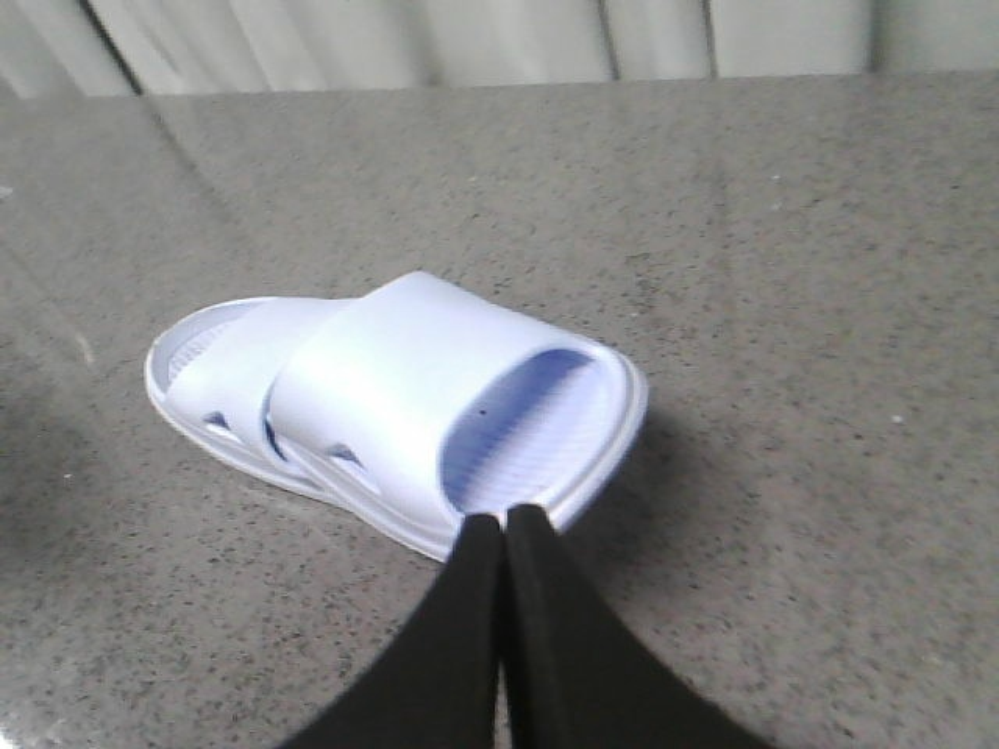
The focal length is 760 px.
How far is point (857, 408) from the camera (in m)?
0.304
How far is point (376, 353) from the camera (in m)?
0.258
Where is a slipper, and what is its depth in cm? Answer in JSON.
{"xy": [417, 406], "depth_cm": 24.0}
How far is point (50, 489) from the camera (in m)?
0.417
